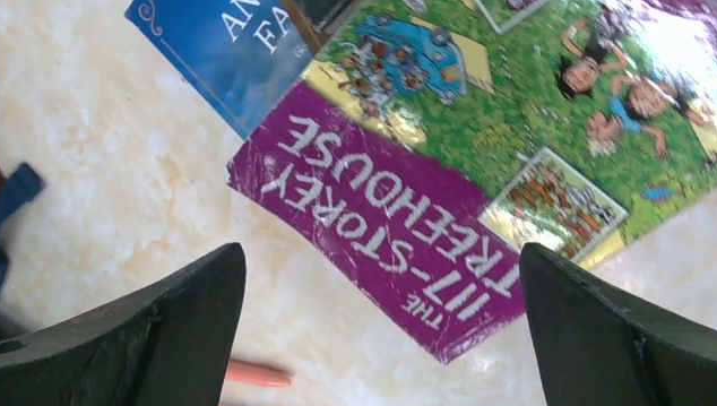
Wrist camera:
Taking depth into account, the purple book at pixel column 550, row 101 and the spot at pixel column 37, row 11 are 299 millimetres apart.
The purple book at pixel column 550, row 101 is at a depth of 163 millimetres.
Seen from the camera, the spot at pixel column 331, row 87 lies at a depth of 180 millimetres.
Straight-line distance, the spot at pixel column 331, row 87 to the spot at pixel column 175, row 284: 98 millimetres.
